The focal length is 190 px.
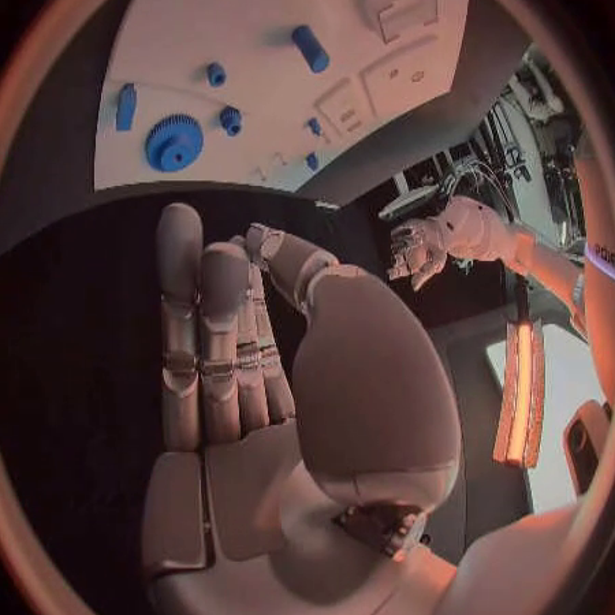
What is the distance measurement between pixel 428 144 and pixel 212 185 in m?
0.590

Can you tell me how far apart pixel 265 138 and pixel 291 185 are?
17.4 centimetres

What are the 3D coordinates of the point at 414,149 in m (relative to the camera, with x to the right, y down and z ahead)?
(0.322, -0.376, 0.421)

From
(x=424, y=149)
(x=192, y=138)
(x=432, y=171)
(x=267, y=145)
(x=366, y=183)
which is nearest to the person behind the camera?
(x=192, y=138)

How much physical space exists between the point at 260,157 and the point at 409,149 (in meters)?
0.446

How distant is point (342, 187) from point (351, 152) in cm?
20.7

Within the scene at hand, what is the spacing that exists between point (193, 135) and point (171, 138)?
2.2 cm

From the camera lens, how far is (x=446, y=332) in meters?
2.192

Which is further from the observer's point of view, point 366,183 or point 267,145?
point 366,183

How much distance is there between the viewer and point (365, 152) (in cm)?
36.2

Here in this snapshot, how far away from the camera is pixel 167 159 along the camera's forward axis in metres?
0.125

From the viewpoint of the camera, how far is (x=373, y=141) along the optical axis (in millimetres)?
323

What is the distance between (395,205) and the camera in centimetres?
137.8

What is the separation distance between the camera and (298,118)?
0.635ft

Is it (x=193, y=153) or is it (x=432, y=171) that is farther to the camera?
(x=432, y=171)

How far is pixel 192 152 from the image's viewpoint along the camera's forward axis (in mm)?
140

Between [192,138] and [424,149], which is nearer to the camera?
[192,138]

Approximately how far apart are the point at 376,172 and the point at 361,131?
0.977 ft

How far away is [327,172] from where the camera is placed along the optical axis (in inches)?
15.54

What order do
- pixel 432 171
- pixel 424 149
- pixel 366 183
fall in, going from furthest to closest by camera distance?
pixel 432 171 > pixel 366 183 > pixel 424 149

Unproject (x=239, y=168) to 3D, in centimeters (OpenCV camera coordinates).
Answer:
(-9.9, -16.8, 23.6)

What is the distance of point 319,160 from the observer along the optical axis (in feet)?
1.065

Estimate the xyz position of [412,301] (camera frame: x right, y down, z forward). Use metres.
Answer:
(1.585, -0.083, 2.540)
